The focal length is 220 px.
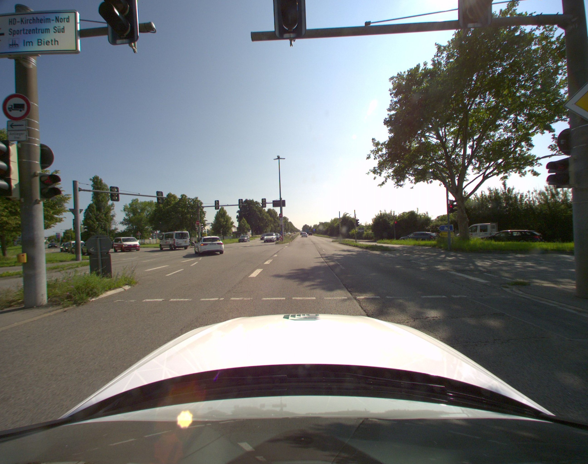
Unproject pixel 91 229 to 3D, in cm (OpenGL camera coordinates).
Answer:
(-7135, 38, -7604)

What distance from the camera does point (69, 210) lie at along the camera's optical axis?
59.2 ft

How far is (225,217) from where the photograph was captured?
230 feet

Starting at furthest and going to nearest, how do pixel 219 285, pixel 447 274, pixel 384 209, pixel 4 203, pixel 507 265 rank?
pixel 384 209 > pixel 4 203 > pixel 507 265 > pixel 447 274 > pixel 219 285

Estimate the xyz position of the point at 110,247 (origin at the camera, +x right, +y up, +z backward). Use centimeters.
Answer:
(-565, -49, -662)

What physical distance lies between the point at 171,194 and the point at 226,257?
6200cm

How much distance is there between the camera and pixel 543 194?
988 inches

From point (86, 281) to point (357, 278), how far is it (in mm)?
7165

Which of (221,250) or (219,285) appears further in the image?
(221,250)

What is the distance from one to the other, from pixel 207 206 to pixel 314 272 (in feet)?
92.5

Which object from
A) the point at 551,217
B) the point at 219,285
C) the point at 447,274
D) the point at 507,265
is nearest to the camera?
the point at 219,285

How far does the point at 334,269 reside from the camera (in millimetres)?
8539

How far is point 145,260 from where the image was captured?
622 inches

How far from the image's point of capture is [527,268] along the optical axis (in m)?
7.66

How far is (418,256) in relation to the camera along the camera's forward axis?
38.1 feet

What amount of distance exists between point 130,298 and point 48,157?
147 inches

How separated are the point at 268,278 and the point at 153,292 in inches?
126

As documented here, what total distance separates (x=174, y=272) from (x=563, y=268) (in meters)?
14.2

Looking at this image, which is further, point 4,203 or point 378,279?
point 4,203

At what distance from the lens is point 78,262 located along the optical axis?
16815 mm

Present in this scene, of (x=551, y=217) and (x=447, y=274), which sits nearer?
(x=447, y=274)

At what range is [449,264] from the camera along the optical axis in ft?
29.3

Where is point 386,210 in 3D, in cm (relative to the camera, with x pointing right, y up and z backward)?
(1692, 388, -4225)
